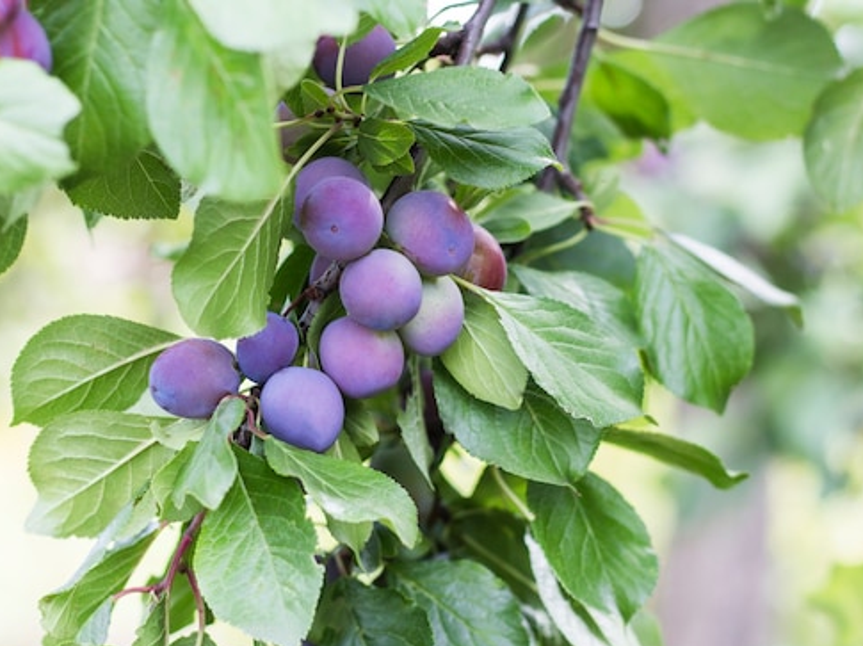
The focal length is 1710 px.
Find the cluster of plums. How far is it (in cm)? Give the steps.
Pixel: (369, 292)
Edges: (262, 420), (394, 43)
Size in pixels = √((394 − 262)² + (420 − 43)²) = 399 px
Real size ≈ 18.5 cm
Depth = focal length × real size ÷ size in pixels = 1710 × 18.5 ÷ 399 = 79.3 cm
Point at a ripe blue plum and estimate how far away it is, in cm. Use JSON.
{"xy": [6, 43], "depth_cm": 67.8}
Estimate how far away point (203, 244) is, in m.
0.77
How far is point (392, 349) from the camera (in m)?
0.80
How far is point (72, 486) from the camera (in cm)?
80.5
